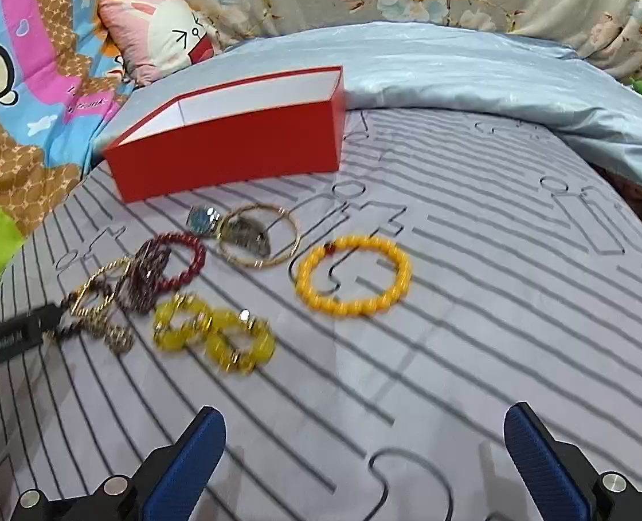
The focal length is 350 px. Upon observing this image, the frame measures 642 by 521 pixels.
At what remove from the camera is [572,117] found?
37.8 cm

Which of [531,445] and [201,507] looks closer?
[531,445]

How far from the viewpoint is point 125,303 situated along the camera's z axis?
0.22 m

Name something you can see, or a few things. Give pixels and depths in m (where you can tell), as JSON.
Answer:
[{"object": "orange bracelet", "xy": [404, 271]}, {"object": "folded pale blue cover", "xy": [536, 82], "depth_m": 0.487}, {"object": "yellow bracelets", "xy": [249, 351]}]

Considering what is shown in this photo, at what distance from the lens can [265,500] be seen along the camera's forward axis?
0.12 m

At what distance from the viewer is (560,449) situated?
68 mm

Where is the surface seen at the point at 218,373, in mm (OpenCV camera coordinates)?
(-52, 55, 167)

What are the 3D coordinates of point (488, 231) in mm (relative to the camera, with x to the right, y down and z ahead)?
(110, -22, 218)

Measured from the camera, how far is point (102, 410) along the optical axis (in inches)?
6.18

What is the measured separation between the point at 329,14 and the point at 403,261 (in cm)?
116.5

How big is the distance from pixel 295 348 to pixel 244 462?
0.06 meters

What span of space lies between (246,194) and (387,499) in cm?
25.3

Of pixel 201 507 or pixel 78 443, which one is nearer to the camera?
pixel 201 507

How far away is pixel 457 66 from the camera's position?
544 millimetres

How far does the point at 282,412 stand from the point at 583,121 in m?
0.53

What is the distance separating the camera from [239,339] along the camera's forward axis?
0.590 feet

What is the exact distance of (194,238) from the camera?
9.90 inches

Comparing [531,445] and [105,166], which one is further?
[105,166]
